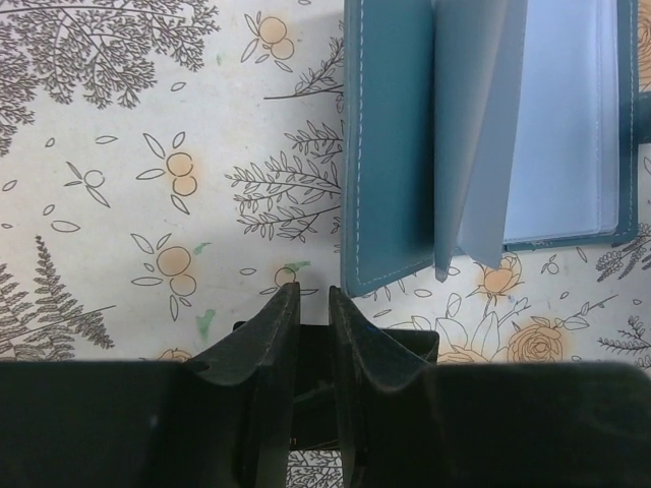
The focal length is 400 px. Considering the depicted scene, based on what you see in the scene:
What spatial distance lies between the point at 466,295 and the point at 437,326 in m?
0.018

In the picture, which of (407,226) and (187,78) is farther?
(187,78)

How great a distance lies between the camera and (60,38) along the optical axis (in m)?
0.140

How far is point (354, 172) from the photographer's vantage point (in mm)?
98

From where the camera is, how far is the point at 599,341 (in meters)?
0.176

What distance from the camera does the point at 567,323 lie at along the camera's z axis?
0.174m

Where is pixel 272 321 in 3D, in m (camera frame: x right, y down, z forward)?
(-0.012, 0.020, 0.104)

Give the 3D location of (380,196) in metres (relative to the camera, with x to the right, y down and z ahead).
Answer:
(0.017, -0.014, 0.108)

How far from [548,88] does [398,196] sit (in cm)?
8.8

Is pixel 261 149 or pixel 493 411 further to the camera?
pixel 261 149

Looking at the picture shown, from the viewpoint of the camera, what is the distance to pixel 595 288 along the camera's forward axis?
6.84 inches

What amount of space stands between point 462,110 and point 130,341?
0.141 m

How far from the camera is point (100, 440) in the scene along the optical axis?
0.030 m

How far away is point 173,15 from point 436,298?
149 mm

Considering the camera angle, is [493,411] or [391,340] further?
[391,340]

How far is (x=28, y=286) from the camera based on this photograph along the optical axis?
0.483 ft

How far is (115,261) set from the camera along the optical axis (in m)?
0.150
